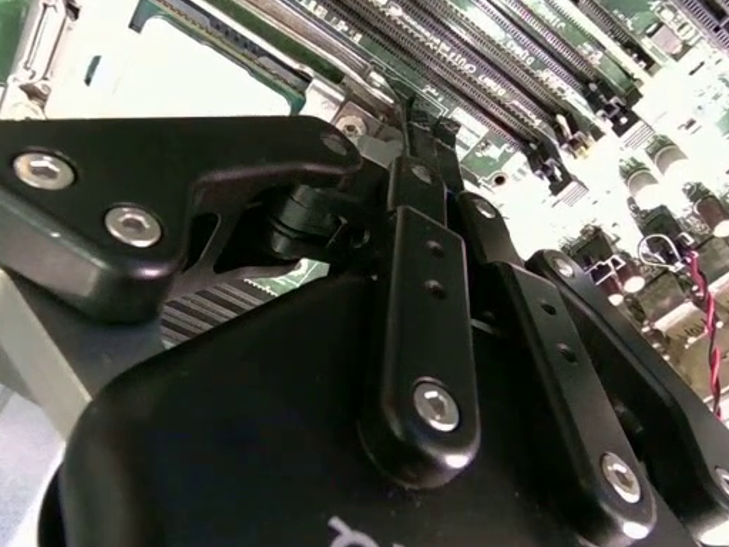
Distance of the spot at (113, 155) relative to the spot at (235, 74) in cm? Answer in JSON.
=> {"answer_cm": 5.9}
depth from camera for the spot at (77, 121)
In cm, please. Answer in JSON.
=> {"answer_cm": 8.5}
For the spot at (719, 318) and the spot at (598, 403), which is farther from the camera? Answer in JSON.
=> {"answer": "spot at (719, 318)"}
